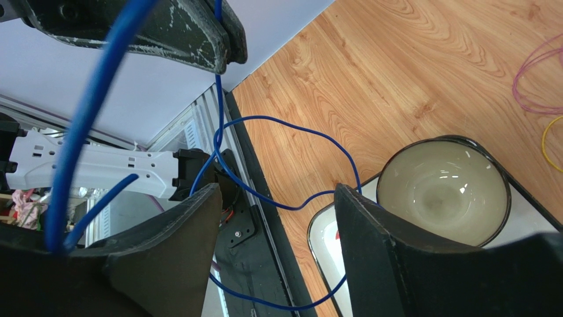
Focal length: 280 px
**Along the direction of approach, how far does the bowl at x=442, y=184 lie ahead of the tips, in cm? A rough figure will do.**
12 centimetres.

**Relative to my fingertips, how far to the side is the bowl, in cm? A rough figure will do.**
21 centimetres right.

